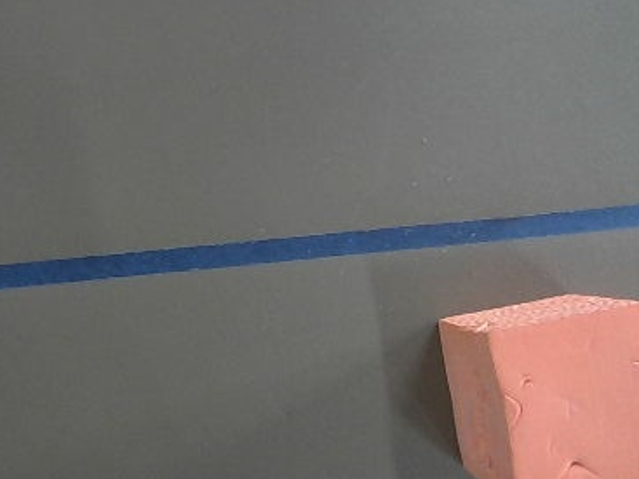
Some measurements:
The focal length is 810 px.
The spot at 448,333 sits thirty-three centimetres from the camera.
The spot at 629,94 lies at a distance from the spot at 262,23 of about seventeen centimetres.
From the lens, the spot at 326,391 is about thirty-four centimetres away.
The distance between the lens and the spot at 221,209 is thirty-three centimetres.
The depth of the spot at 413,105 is thirty-five centimetres.
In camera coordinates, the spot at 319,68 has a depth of thirty-four centimetres.
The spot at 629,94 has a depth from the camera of thirty-six centimetres.
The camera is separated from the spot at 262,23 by thirty-four centimetres.
